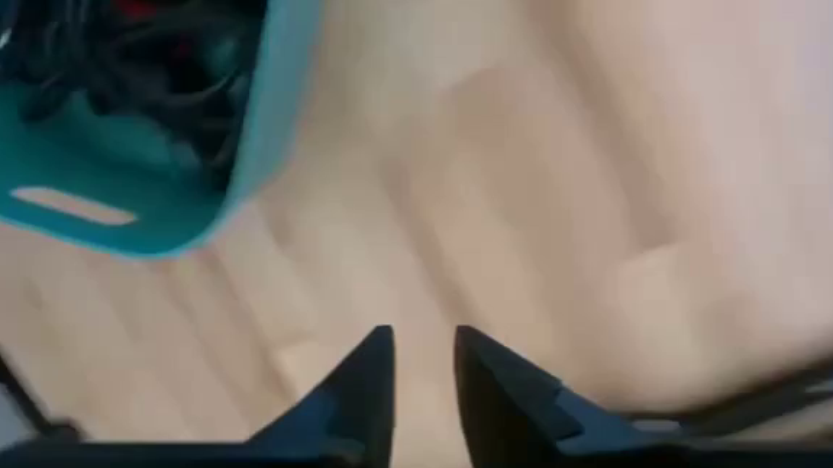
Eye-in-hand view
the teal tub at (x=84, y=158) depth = 32.4 centimetres.
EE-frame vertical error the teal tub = Up: 0.9 centimetres.
